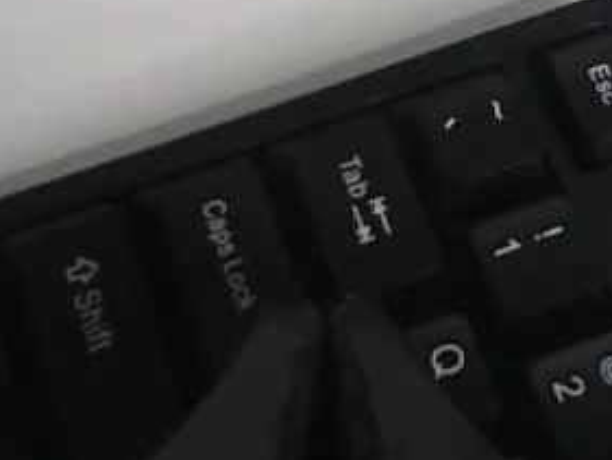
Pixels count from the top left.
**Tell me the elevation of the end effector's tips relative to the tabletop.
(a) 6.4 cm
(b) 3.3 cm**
b

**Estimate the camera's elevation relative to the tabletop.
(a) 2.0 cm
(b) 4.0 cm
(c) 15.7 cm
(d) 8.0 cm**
c

